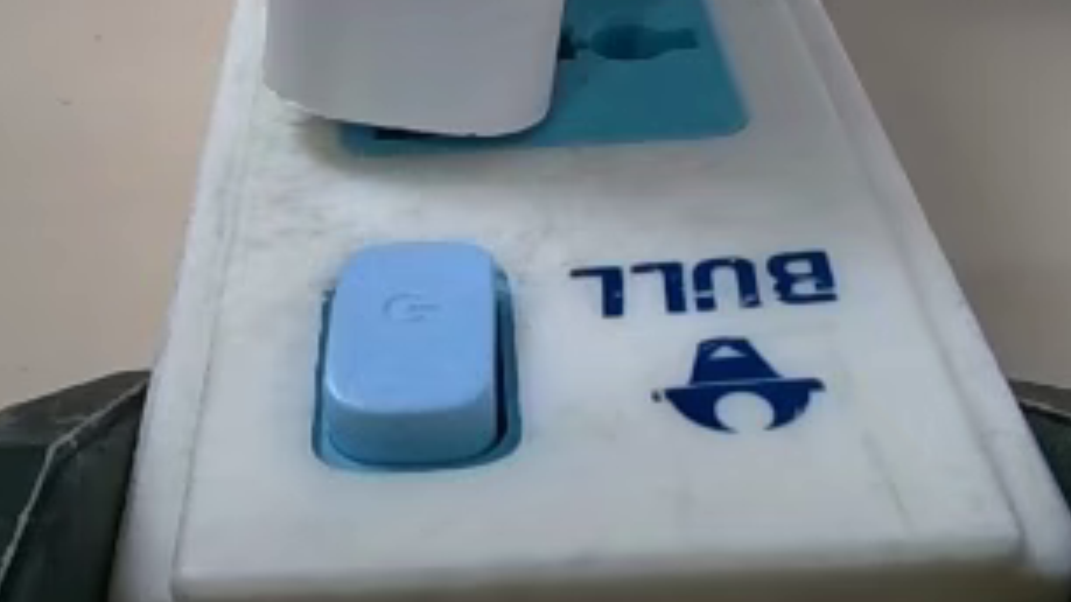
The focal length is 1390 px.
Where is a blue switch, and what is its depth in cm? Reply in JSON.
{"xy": [411, 358], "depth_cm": 8.1}
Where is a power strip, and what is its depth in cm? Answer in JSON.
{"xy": [596, 498], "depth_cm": 7.8}
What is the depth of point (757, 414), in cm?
8.2
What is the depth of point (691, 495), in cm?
7.8
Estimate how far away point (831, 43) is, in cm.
11.3
